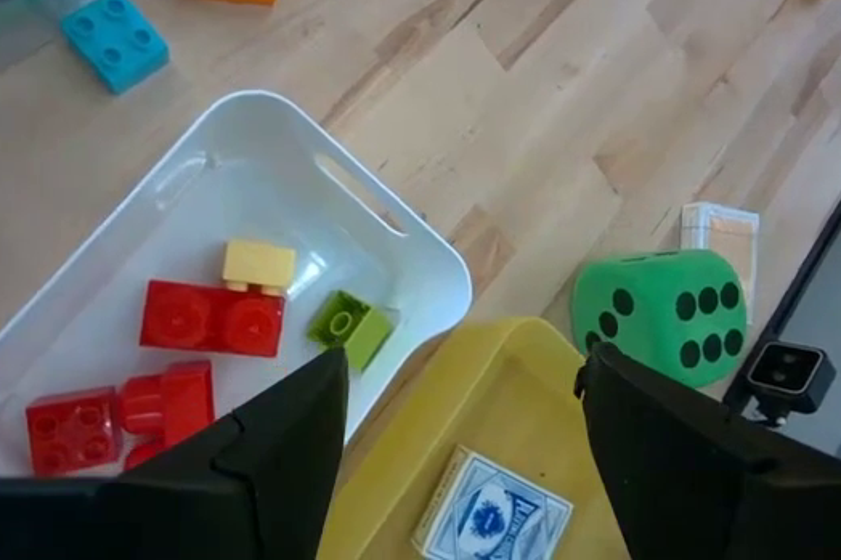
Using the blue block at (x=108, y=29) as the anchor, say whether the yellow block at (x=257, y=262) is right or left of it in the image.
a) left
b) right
b
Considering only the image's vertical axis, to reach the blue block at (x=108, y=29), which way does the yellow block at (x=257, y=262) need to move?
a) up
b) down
a
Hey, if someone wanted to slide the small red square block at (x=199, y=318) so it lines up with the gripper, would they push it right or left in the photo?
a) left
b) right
b
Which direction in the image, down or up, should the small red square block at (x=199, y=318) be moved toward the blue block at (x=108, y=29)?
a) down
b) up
b
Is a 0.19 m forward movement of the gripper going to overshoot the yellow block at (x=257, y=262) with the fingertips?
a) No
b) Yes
b
